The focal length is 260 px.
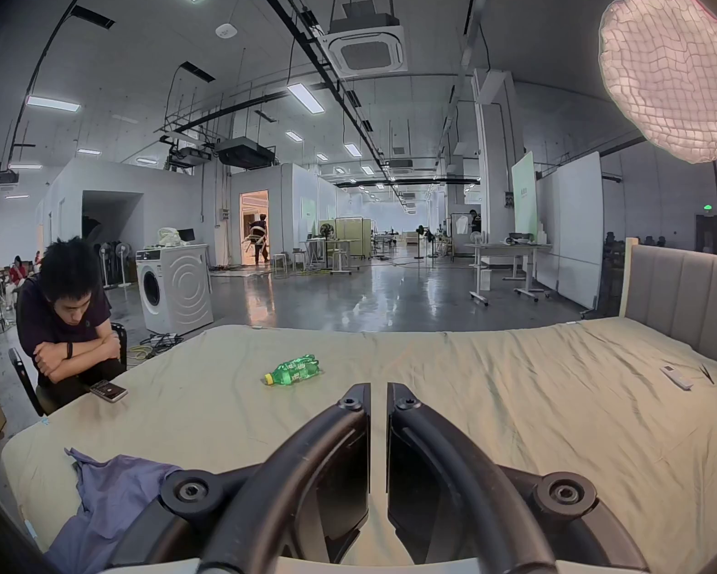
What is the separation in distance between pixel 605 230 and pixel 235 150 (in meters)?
7.510

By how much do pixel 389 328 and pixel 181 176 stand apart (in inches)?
287.39

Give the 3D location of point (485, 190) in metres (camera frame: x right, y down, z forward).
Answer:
(2.938, -2.233, 5.292)

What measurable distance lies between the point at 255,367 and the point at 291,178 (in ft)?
22.244

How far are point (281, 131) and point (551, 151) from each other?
26.554 feet

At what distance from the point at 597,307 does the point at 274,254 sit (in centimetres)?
719.4

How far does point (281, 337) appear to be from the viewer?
1.009 metres

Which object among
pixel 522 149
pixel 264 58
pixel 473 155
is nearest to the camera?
pixel 264 58

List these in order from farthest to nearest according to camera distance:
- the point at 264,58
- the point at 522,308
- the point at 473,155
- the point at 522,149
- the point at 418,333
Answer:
the point at 473,155, the point at 522,149, the point at 264,58, the point at 522,308, the point at 418,333

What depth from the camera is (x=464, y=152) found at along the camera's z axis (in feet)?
20.523

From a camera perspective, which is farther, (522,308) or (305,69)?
(305,69)

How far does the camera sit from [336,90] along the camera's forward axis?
3.832m

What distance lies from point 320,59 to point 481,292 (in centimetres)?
445.4

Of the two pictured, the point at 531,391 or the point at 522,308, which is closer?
the point at 531,391

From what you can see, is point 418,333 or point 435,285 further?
point 435,285

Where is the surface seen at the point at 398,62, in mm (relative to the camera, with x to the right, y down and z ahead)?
(475, -2994, 2587)

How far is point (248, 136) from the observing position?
6.187 m

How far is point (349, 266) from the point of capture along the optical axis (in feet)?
19.418

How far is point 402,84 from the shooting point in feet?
17.134

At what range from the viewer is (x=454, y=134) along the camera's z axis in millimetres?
6195

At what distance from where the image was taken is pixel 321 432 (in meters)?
0.074

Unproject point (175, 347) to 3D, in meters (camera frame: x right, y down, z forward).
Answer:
(-0.735, 0.249, 0.868)

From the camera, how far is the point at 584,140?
4940 millimetres
